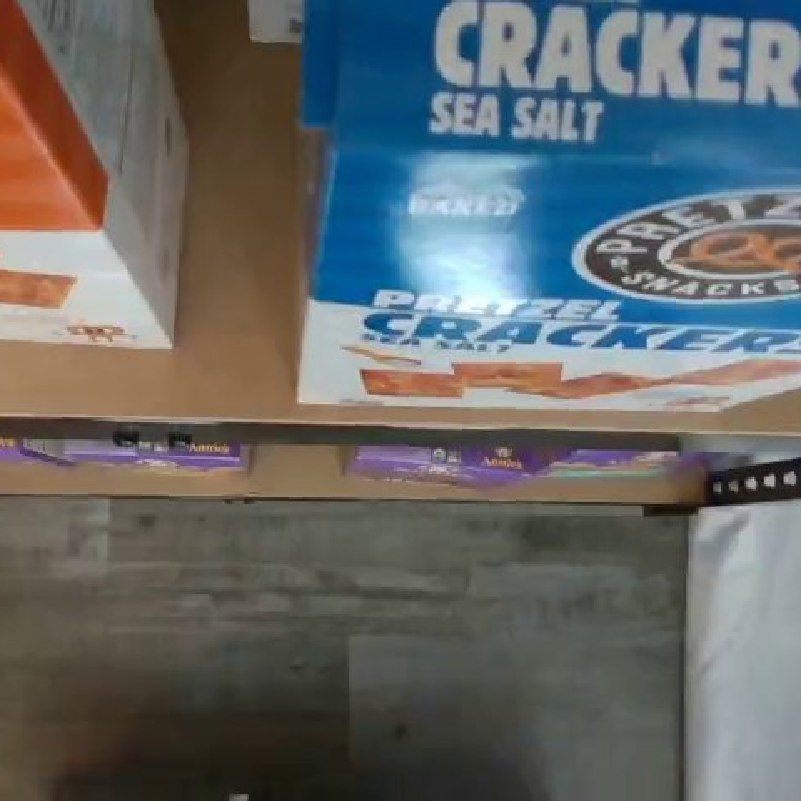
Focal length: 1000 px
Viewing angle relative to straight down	9°
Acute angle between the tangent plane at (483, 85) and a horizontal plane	22°
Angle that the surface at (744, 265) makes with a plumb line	4°
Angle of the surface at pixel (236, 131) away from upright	90°
